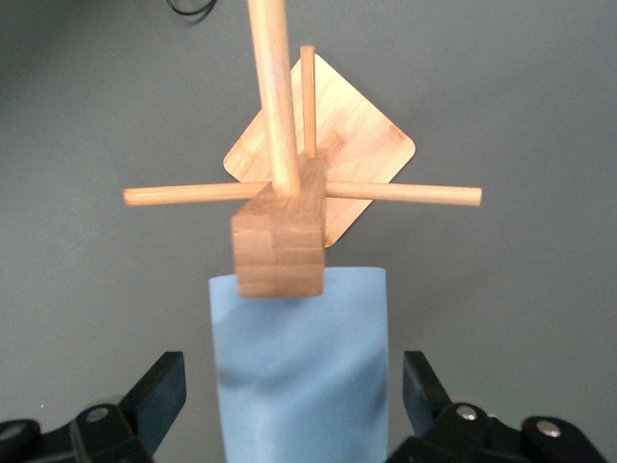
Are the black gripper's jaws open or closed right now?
The gripper is open, with its two jaws spread well apart.
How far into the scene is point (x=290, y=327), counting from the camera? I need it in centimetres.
13.2
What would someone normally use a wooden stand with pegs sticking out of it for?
A stand like that is normally used for hanging things such as mugs.
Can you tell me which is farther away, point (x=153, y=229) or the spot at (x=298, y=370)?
point (x=153, y=229)
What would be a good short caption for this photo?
Robot gripper near a wooden peg stand
